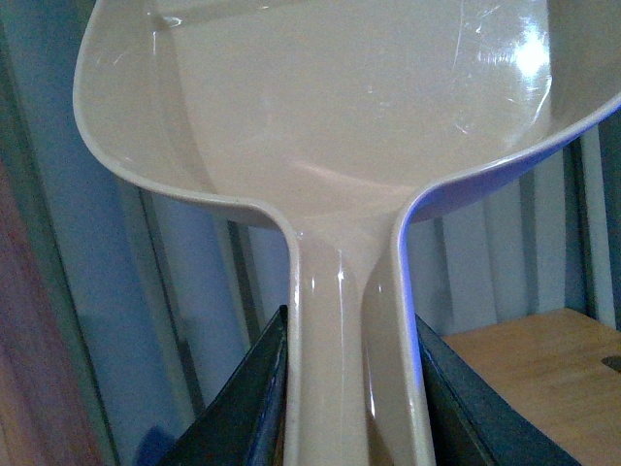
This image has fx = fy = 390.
Is the separation between the pinkish dustpan @ column 340, row 116 and the camera under 40 centimetres?
Answer: Yes
Give me the depth of the surface at column 393, row 148. Report lengths in cm. Roughly is fine. Spell it out.
Answer: Seventeen centimetres
Could you check which is nearer to the camera, the surface at column 420, row 144 or the surface at column 593, row 394?
Answer: The surface at column 420, row 144
Between the surface at column 593, row 394 and the pinkish dustpan @ column 340, row 116, how far is it, in cm? Roughly is fine. Spell it out.
Answer: Fifty-seven centimetres
Checking: how far is the surface at column 104, row 317 from my camera right now, in cm? Roughly is fine. Spell it out.
Answer: Sixty-six centimetres
Estimate how far from the lens the surface at column 243, row 319 is. Report lengths in cm. Roughly is fine. Spell it out.
Answer: Seventy-one centimetres
Estimate the camera's range to the surface at column 344, row 133. Report lengths in cm. Roughly is fine. Spell it out.
Answer: Eighteen centimetres
Compute the norm of the vector from the surface at column 420, row 144 to the surface at column 393, row 148. Report lengths in cm. Roughly is fine. Spell it out.
Answer: One centimetre
